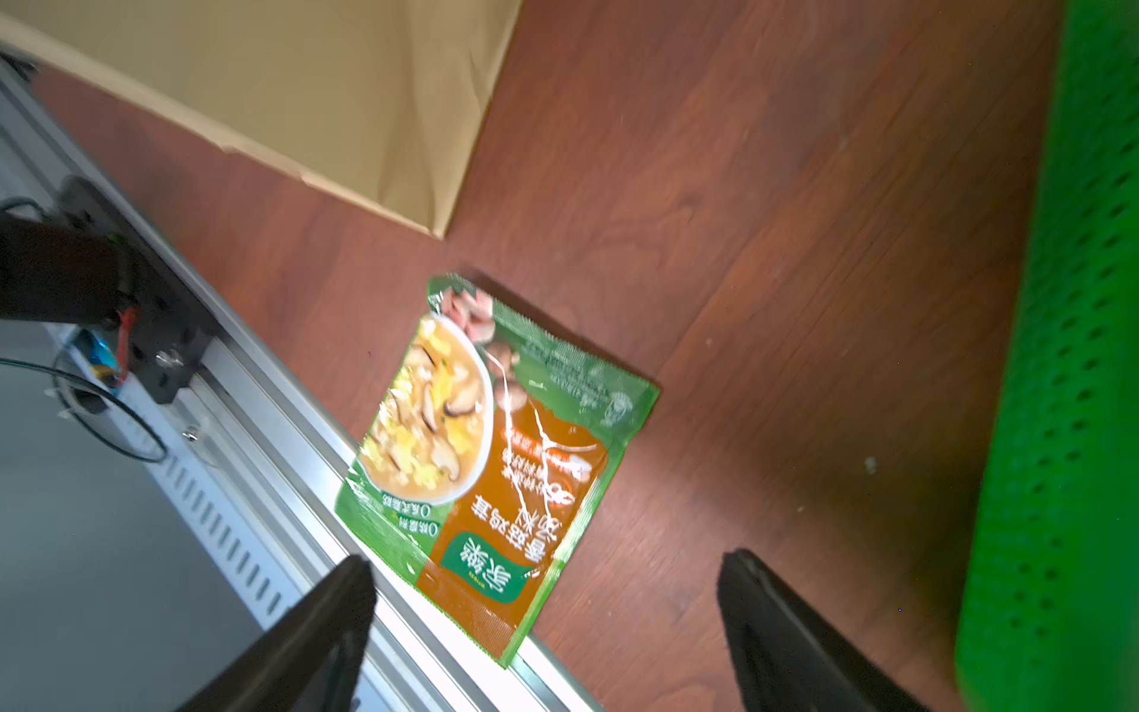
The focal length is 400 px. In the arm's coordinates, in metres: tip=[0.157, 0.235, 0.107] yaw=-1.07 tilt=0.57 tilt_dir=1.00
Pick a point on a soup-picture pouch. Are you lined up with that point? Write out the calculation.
Soup-picture pouch: pixel (508, 421)
Spot straight below the gripper: (615, 475)
Offset right in the picture ≈ -0.052 m
Offset up in the picture ≈ 0.022 m
Picture right, in the arm's axes = (cos(yaw), sin(yaw)) = (cos(-1.07), sin(-1.07)) = (0.480, -0.877)
Picture up, in the arm's axes = (-sin(yaw), cos(yaw)) = (0.877, 0.480)
Move = offset right × picture right + offset up × picture up = -0.052 × (0.480, -0.877) + 0.022 × (0.877, 0.480) = (-0.006, 0.056) m
Target = tip + move = (0.157, 0.235) + (-0.006, 0.056) = (0.151, 0.291) m
Length of the move = √((-0.006)² + 0.056²) = 0.056 m
Lined up (within 0.02 m)? 0.056 ≥ 0.02, so no
